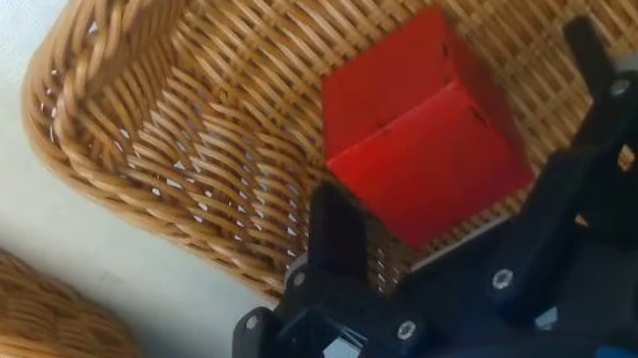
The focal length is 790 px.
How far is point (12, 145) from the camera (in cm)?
31.4
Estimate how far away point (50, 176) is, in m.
0.326
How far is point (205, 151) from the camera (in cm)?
27.8
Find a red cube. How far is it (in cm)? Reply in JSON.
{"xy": [423, 146], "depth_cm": 24.5}
